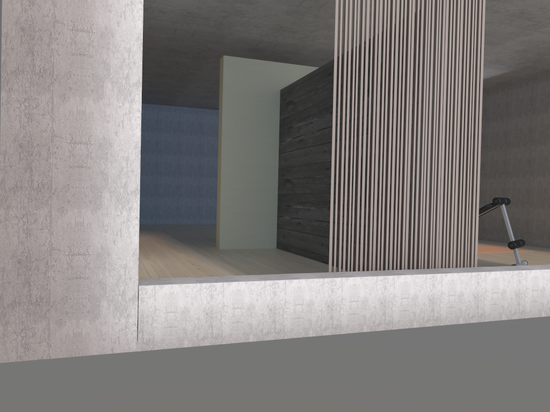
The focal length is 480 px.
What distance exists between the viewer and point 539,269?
3138 mm

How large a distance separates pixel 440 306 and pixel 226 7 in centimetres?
397

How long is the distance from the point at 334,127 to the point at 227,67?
3.76 meters

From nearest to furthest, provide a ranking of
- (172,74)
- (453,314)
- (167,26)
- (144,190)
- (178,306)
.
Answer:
1. (178,306)
2. (453,314)
3. (167,26)
4. (172,74)
5. (144,190)

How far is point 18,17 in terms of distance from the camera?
2033mm

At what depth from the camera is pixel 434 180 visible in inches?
121

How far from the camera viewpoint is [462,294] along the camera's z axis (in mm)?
2893

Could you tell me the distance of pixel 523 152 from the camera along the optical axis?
309 inches

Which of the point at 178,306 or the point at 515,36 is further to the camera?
the point at 515,36

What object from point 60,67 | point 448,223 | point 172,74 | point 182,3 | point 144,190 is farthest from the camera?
point 144,190

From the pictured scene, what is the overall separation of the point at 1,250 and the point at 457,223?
2638 mm

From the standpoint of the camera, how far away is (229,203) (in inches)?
245

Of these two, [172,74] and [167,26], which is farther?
[172,74]

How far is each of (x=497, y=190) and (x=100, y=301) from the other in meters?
7.80

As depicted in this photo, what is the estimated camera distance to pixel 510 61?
23.0 ft

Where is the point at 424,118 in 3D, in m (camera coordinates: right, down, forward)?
(0.95, -0.55, 3.01)

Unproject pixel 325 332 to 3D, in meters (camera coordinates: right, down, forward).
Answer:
(0.28, 0.69, 2.58)

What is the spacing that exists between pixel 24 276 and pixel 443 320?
2.27 m

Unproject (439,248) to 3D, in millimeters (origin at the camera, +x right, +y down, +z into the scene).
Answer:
(1062, 276, 3083)

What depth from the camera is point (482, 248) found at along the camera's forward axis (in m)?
7.17

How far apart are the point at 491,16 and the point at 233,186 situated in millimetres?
3613

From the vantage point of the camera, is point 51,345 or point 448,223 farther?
point 448,223

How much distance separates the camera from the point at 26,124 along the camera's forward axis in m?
2.05
